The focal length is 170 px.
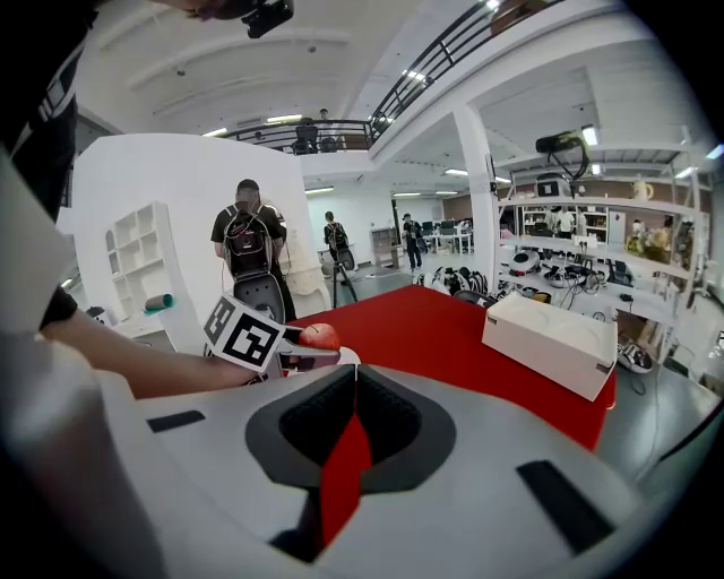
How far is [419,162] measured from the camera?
363.7 centimetres

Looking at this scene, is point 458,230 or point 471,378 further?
point 458,230

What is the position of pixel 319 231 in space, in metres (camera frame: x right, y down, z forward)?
(-1.080, -1.422, 4.395)

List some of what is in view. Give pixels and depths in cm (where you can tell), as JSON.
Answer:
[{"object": "apple", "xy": [319, 334], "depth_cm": 29.3}, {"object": "white box", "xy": [551, 338]}]

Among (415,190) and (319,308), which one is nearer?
(319,308)

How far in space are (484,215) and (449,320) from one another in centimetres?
185.7

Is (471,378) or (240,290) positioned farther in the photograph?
(240,290)

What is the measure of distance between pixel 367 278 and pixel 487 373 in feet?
11.513

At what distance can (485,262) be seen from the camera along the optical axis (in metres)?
1.750

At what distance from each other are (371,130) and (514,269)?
409.5 centimetres

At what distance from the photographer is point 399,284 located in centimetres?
310.9

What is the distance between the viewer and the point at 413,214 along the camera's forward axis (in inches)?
214.33

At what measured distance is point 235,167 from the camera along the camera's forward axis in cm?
144.7

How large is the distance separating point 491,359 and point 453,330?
12.1 cm

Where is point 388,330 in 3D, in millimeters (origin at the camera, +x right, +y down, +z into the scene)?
(74, 121, 436)

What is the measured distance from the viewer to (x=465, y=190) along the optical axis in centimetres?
496.7

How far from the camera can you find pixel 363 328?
0.469 meters

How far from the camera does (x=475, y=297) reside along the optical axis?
1.502 meters
